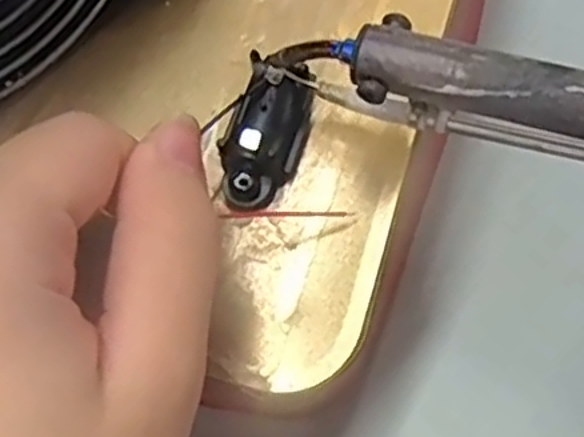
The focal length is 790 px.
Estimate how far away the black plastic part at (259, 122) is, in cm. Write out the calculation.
Opposite edges: (290, 66), (238, 211)
Real size: about 3.6 cm
Size in the image = sqrt((290 - 238)^2 + (211 - 66)^2) = 154 px
Distance from the camera = focal length * real size / size in the image = 790 * 3.6 / 154 = 18.5 cm
